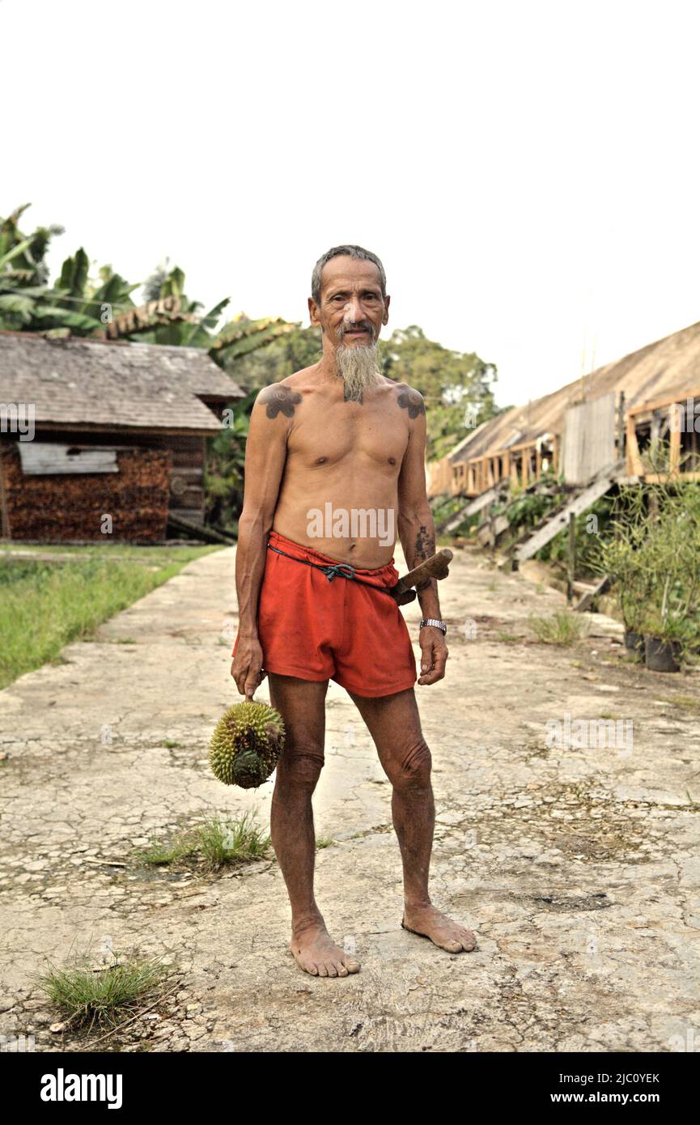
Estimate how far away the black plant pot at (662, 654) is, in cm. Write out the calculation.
Opposite edges: (644, 654), (680, 654)
Physical size ≈ 27.4 cm
Apparent size = 680 - 644 = 36 px
Focal length ≈ 970 px
Distance = focal length * physical size / apparent size = 970 * 27.4 / 36 = 738.3 cm
